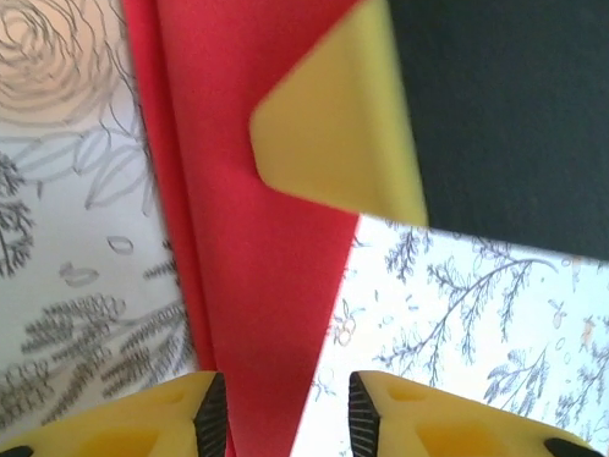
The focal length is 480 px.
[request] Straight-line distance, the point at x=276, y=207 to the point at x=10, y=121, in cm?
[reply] 5.4 centimetres
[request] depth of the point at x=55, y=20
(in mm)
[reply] 92 millimetres
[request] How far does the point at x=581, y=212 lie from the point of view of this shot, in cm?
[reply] 6.3 centimetres
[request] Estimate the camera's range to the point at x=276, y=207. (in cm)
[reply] 10.1 centimetres
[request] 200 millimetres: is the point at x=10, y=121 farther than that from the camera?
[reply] No
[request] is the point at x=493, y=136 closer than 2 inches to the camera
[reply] No
